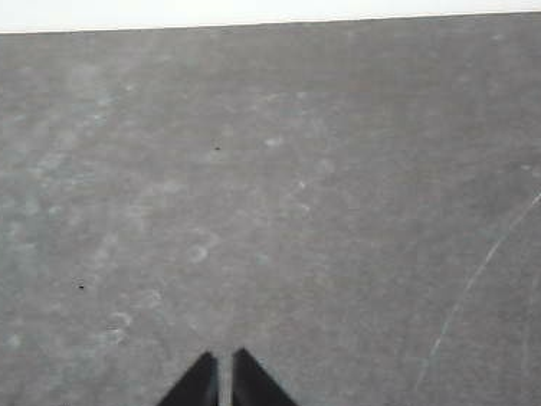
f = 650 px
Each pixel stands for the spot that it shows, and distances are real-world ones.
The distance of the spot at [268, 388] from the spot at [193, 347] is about 19.7 centimeters.
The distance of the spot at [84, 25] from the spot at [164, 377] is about 54.4 centimeters.
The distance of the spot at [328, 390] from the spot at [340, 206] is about 14.4 centimeters.
